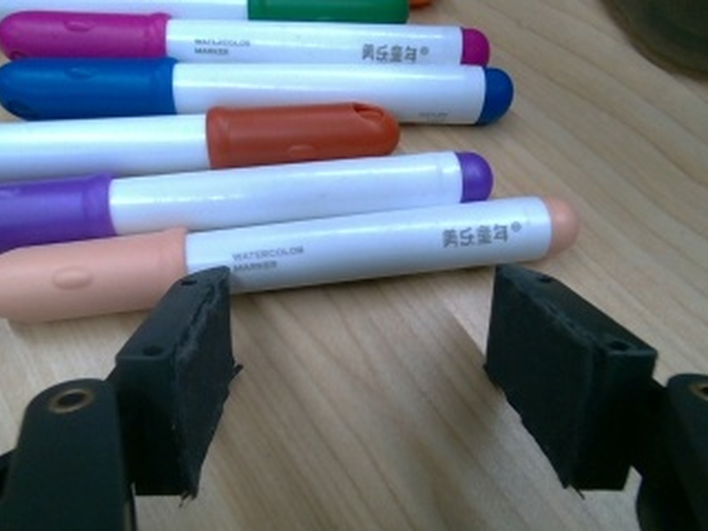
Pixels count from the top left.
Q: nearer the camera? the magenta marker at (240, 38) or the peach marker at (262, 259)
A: the peach marker
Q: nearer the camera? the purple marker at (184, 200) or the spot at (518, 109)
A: the purple marker at (184, 200)
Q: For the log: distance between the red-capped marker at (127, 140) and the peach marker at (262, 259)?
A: 47 mm
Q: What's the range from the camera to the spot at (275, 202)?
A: 113 mm
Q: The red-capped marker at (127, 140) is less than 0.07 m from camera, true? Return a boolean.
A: false
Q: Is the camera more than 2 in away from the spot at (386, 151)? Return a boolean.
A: true
